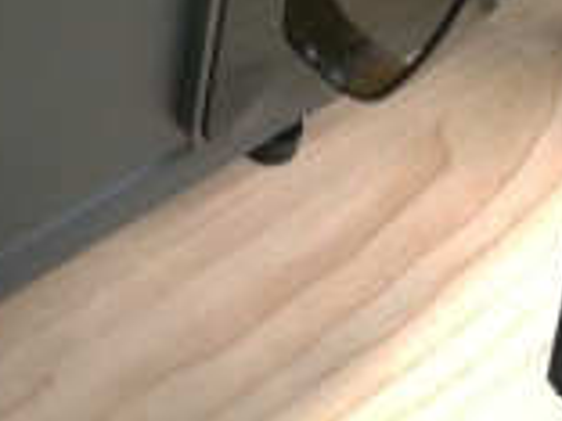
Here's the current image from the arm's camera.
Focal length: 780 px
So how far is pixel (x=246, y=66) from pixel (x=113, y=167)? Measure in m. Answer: Roughly 0.038 meters.
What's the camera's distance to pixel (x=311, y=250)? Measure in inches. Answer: Roughly 8.5 inches.
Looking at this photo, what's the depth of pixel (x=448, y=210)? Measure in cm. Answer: Roughly 23.2 centimeters.
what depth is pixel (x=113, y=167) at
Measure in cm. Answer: Roughly 17.5 centimeters.
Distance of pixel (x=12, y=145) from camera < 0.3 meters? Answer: Yes.
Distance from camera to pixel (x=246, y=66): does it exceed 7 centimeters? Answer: Yes.
